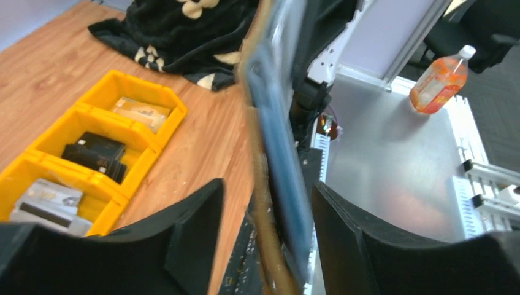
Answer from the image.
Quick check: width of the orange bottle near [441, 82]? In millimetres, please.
roughly 103 millimetres
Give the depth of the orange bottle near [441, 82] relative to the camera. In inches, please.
roughly 28.1 inches
